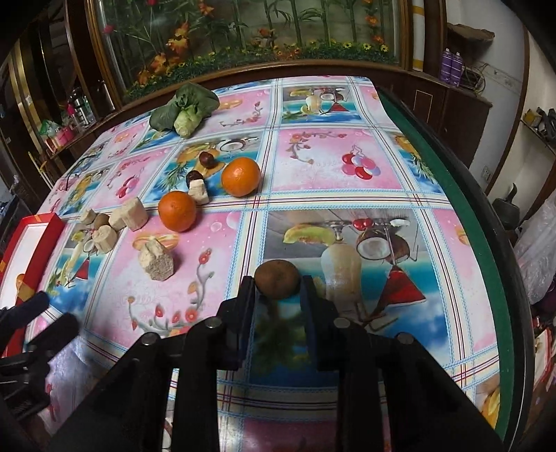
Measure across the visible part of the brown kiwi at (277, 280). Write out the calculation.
True size ≈ 2.4 cm
Endpoints: (268, 261), (287, 298)
Size in pixels = √((287 - 268)² + (298 - 261)²) = 42 px
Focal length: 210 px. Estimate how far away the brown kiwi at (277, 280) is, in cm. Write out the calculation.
Depth = focal length · true size / size in pixels = 210 · 2.4 / 42 = 12.0 cm
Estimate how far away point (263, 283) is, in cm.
11.4
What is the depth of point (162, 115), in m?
0.30
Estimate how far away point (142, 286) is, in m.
0.14
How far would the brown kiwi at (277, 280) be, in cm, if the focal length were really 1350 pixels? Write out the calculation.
Depth = focal length · true size / size in pixels = 1350 · 2.4 / 42 = 77.1 cm
